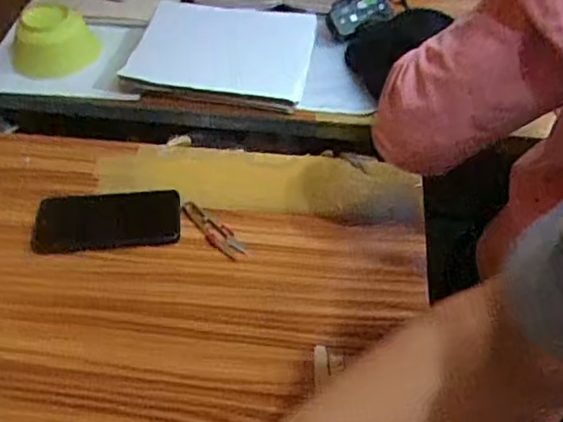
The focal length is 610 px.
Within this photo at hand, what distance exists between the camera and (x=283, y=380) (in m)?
0.576

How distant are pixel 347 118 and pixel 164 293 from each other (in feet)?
1.166

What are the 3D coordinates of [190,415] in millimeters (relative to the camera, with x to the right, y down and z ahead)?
(-83, 188, 554)

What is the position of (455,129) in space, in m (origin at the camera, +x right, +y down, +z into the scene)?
(0.140, -0.066, 0.497)

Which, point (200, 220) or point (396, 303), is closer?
point (396, 303)

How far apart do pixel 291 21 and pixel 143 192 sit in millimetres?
411

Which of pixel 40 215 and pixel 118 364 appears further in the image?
pixel 40 215

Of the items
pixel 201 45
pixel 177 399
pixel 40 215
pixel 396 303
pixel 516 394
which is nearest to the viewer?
pixel 516 394

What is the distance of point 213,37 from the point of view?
3.303ft

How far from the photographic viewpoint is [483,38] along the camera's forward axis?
46.0cm

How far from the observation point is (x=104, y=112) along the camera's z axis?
0.861 metres

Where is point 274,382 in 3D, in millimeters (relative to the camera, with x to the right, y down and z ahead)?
(-7, 162, 574)

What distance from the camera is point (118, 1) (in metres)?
0.943

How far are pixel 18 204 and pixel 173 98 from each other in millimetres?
250

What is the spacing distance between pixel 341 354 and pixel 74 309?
27.6cm

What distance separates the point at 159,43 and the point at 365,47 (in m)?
0.336

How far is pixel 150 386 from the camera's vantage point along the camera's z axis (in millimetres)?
570

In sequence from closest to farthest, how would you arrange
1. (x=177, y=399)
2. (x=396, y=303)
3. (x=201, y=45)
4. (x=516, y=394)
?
(x=516, y=394), (x=177, y=399), (x=396, y=303), (x=201, y=45)

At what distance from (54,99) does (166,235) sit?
1.052ft

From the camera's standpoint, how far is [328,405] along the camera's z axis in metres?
0.383

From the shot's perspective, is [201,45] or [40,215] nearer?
[40,215]

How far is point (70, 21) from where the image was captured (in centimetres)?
87.6

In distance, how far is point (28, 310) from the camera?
2.046 feet
